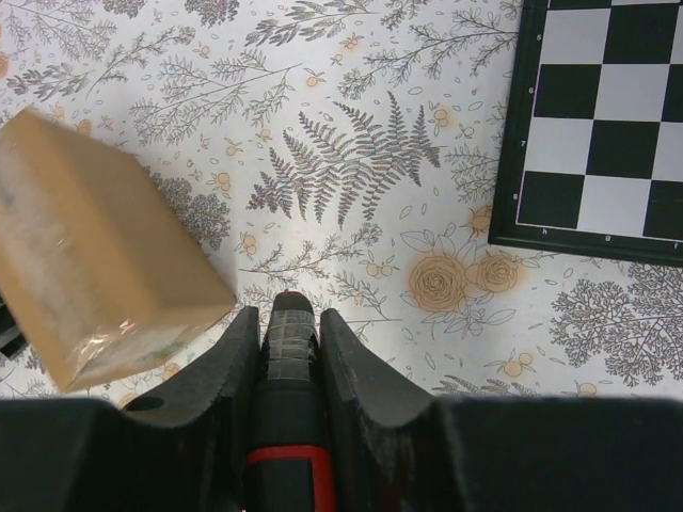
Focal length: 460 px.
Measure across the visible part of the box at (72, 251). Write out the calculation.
True size ≈ 14.5 cm
Edges: (5, 299), (157, 191)
Size in pixels = √((157 − 5)² + (299 − 191)²) = 186 px
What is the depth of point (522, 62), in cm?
30.5
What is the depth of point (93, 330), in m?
0.28
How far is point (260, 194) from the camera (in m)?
0.39
